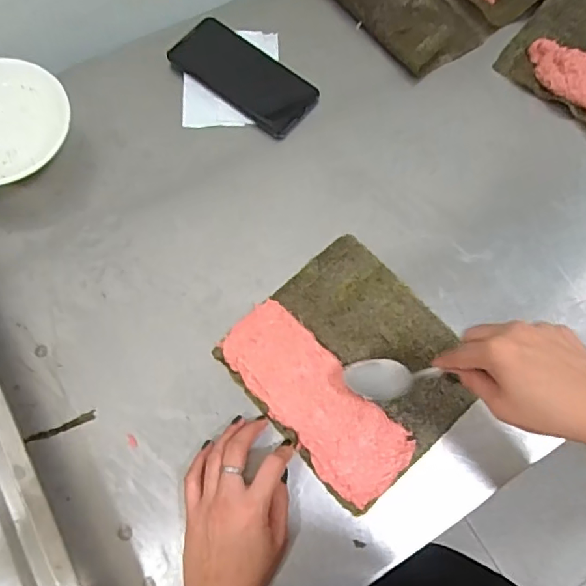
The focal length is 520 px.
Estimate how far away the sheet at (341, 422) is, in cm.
47.5
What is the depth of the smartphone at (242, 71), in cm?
58.3
